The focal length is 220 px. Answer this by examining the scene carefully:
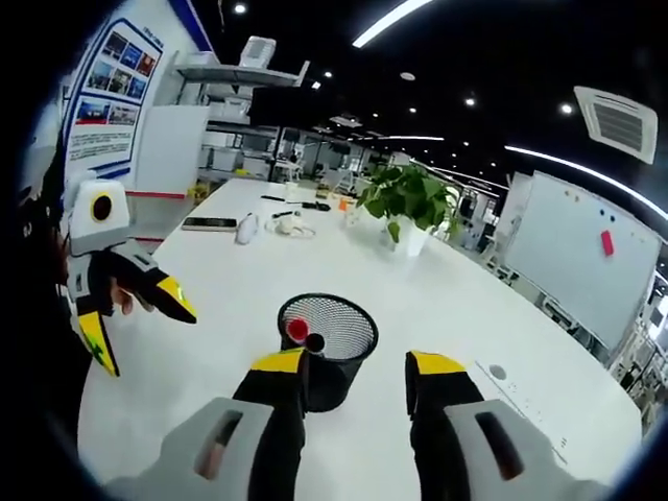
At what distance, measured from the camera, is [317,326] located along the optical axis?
0.22 meters

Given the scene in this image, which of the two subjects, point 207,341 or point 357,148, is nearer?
point 207,341

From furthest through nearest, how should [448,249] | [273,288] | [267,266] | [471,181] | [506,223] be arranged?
[471,181] > [506,223] > [448,249] > [267,266] > [273,288]

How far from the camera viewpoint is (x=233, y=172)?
194.3 cm

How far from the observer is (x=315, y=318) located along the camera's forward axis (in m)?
0.22

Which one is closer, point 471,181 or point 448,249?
point 448,249

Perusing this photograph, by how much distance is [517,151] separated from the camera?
3.02 meters

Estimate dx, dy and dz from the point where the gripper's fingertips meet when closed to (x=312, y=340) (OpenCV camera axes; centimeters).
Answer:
(-3.7, 0.3, 1.4)

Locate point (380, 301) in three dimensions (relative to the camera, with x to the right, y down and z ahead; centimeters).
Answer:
(6.1, 9.1, 43.3)

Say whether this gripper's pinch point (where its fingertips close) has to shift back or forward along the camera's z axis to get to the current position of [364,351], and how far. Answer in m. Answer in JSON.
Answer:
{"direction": "forward", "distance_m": 0.046}

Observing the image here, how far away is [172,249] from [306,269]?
0.31 meters

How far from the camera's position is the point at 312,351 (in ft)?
0.47

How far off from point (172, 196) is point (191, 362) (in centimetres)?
196.6

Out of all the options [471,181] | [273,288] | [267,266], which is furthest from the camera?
[471,181]

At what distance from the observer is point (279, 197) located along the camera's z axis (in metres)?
1.06

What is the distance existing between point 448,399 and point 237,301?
324 mm

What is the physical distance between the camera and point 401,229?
691mm

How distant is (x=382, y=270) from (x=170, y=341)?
49.9 centimetres

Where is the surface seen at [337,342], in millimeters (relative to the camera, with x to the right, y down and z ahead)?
(-13, 89, 213)

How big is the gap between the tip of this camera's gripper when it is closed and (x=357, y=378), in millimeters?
153

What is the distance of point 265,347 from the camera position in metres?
0.25

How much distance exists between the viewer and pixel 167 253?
1.126ft

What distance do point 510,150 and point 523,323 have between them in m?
4.45

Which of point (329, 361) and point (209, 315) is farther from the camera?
point (209, 315)

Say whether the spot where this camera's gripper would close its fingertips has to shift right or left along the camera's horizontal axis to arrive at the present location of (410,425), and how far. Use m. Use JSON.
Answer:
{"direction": "right", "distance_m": 0.058}

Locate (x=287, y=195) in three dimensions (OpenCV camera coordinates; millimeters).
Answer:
(-338, -327, 1134)

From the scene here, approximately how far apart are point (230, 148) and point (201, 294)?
2259mm
